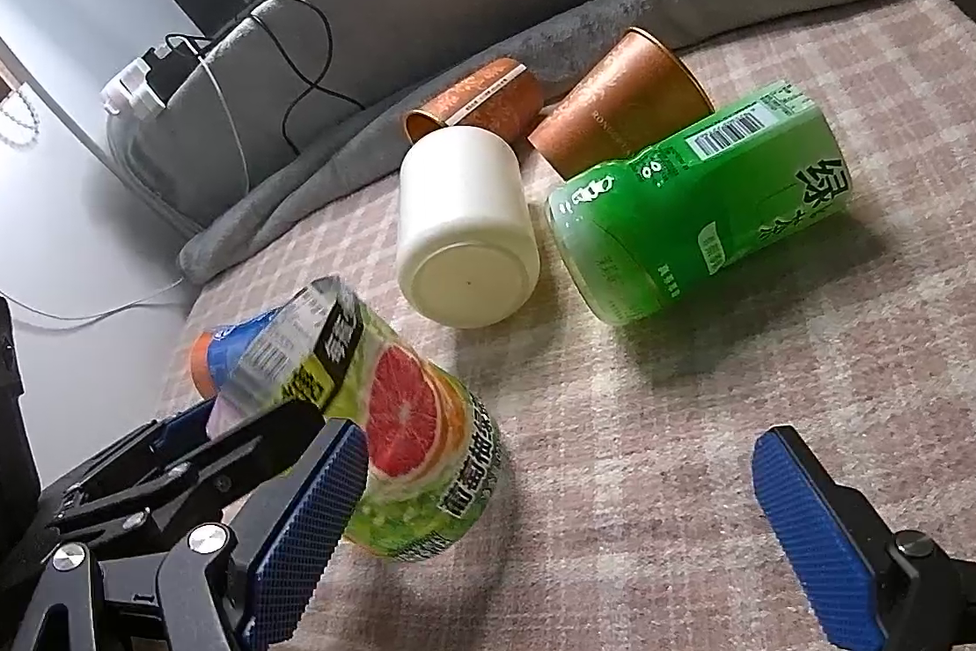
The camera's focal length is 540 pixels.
### Would you mind estimating how wide the green bottle at (648, 225) is?
5.4 cm

### How wide is the white cup where the fingers would close on it?
6.4 cm

### Tell me which of the white cup and the grapefruit-label bottle at (432, 443) sits nearer to the lens.
the grapefruit-label bottle

